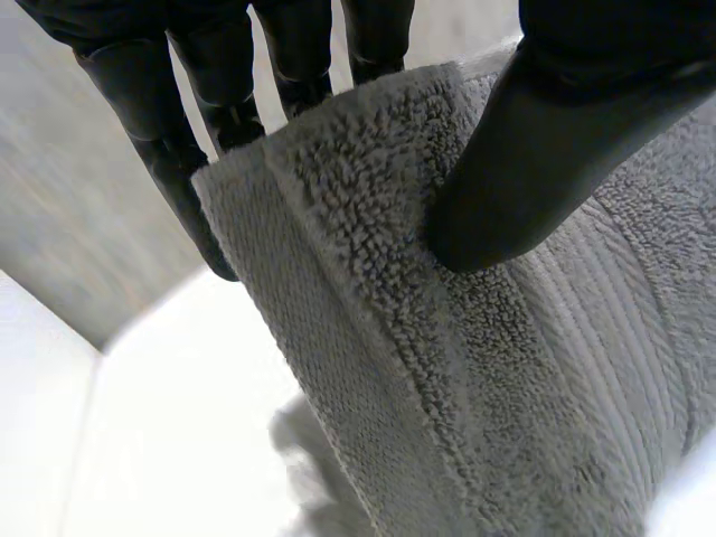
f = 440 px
What's the range from the camera to point (111,446)?
A: 307.2 centimeters
B: 161.3 centimeters
C: 44.4 centimeters
D: 84.7 centimeters
Answer: C
What's the range from the camera to point (90,413)?
A: 51.4 centimeters
B: 228.1 centimeters
C: 108.3 centimeters
Answer: A
What's the range from the camera to point (154,352)?
A: 38.6 centimeters
B: 80.4 centimeters
C: 116.1 centimeters
D: 55.7 centimeters
Answer: D
What's the range from the camera to point (109,320)?
A: 65.5 centimeters
B: 20.6 centimeters
C: 116.9 centimeters
D: 36.7 centimeters
Answer: A
What's the range from the camera to point (182,379)?
A: 48.0 centimeters
B: 103.3 centimeters
Answer: A
